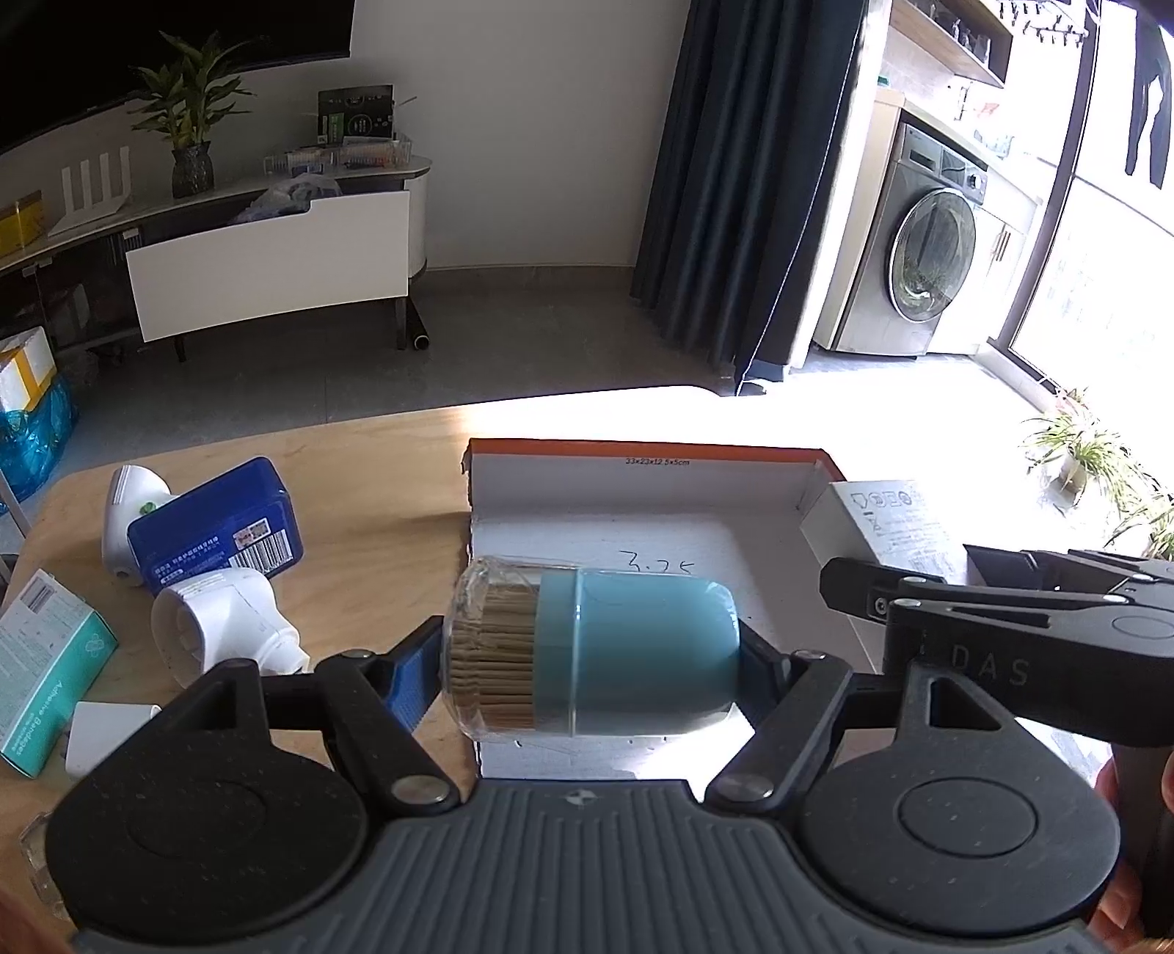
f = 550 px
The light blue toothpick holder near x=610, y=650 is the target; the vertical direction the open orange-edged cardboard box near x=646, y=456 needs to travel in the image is down.
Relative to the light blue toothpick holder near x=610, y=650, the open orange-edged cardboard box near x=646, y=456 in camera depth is farther.
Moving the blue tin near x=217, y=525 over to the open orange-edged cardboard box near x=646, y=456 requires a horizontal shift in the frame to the right.
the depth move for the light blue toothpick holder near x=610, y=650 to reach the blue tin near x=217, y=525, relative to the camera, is farther
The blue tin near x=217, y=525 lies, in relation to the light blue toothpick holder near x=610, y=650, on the left side of it in the image.
